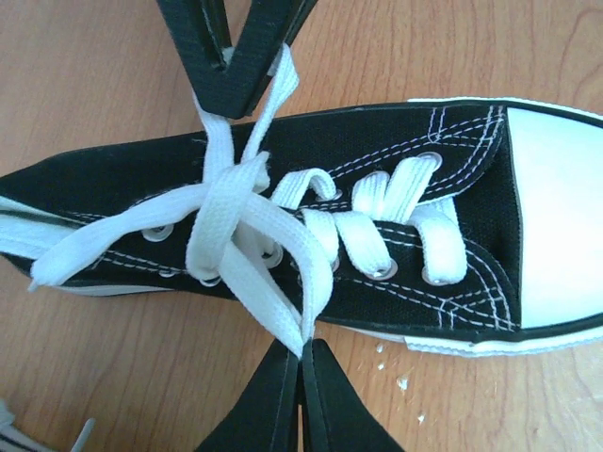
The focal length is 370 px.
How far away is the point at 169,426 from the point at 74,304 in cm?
7.4

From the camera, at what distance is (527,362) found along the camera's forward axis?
0.426 ft

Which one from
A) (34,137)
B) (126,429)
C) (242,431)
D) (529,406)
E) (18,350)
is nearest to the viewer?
(242,431)

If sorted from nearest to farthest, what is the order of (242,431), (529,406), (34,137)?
(242,431), (529,406), (34,137)

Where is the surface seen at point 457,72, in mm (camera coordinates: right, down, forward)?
(71, -69, 162)

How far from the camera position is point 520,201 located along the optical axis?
0.336 feet

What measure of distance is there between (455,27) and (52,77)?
22.3cm

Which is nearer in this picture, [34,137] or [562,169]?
[562,169]

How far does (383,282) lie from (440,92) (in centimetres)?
10.0

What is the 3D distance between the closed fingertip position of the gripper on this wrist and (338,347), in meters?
0.053

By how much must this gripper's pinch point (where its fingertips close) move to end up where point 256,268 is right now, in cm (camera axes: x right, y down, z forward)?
(-1.1, -2.4, 0.0)

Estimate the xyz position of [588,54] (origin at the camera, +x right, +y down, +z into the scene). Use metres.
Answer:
(0.120, -0.072, 0.151)

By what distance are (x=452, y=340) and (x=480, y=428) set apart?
0.047 metres

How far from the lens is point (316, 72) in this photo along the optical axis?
0.583ft

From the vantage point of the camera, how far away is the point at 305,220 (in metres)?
0.104

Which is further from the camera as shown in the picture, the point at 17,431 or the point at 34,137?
the point at 34,137

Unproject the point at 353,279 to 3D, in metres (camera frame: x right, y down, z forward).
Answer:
(0.017, 0.015, 0.111)

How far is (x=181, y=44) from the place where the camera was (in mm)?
105

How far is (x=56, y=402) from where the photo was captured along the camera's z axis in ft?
0.541

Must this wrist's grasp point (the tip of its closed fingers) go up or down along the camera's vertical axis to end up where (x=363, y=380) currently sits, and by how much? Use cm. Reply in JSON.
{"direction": "down", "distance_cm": 2.4}

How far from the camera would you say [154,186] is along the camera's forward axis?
0.144 meters

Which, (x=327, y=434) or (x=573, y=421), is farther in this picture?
(x=573, y=421)

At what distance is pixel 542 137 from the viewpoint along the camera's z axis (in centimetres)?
11.0

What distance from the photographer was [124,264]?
0.118 m

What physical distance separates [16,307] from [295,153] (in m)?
0.162

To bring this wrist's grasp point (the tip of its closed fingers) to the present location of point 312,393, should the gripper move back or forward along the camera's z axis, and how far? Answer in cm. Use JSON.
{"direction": "back", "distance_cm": 2.7}

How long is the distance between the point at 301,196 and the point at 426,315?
0.168 feet
